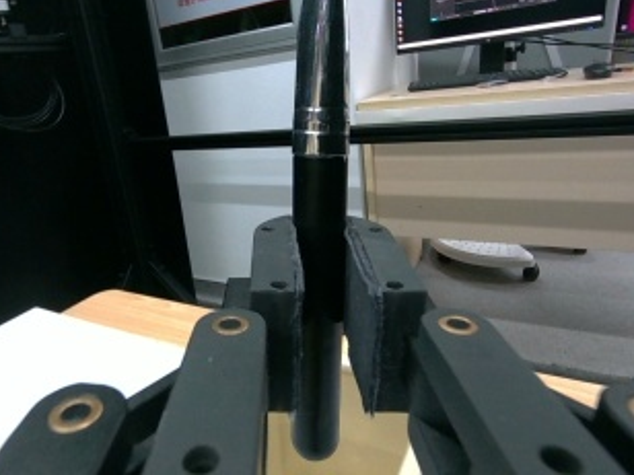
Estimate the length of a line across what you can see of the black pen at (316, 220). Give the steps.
Real size: about 1.1 cm
Edge pixels: (293, 220), (344, 220)
Apparent size = 344 - 293 = 51 px
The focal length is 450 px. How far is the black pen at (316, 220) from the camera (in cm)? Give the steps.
Depth = focal length * real size / apparent size = 450 * 1.1 / 51 = 9.7 cm
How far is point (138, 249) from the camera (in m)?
1.48
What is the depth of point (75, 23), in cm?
124.4
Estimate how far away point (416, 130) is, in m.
0.95
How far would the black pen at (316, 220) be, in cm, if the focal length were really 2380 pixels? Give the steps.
Depth = focal length * real size / apparent size = 2380 * 1.1 / 51 = 51.3 cm
